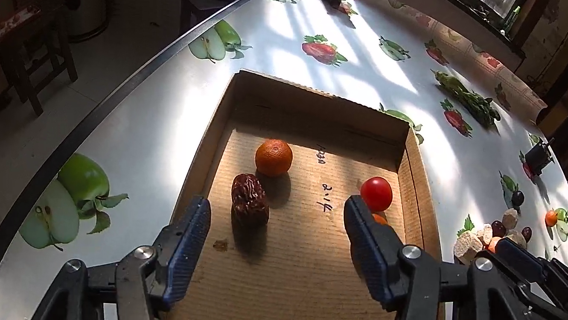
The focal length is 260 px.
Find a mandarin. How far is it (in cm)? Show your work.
Location: (274, 157)
Endpoints: (254, 158), (292, 158)
Size in the image = 292 - 254 = 38 px
Physical size ≈ 3.1 cm
Distance from the camera = focal length × physical size / size in the image = 260 × 3.1 / 38 = 21.2 cm
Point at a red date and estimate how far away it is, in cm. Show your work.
Location: (249, 200)
Endpoints: (231, 200), (266, 200)
Size in the image = 266 - 231 = 35 px
Physical size ≈ 2.5 cm
Distance from the camera = focal length × physical size / size in the image = 260 × 2.5 / 35 = 18.6 cm
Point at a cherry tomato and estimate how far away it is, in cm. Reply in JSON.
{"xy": [376, 194], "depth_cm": 20.8}
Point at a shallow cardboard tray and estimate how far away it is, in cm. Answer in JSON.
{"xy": [322, 271], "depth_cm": 17.8}
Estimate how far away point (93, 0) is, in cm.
123.6
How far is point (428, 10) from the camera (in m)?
1.02
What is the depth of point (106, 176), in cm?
17.4
